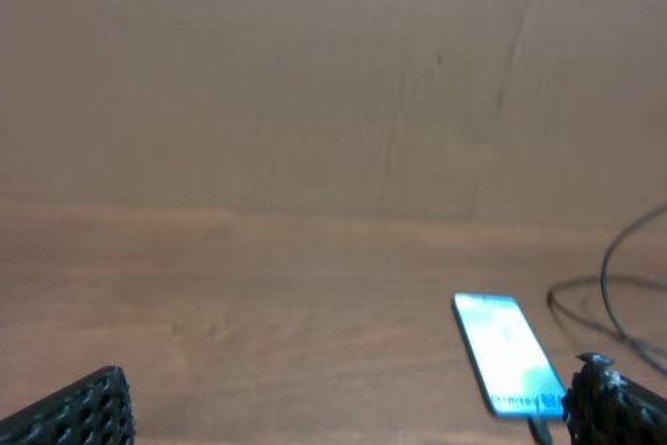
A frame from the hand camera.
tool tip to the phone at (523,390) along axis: 20.9 cm
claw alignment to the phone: 16.4 cm to the right; 21.4 cm down
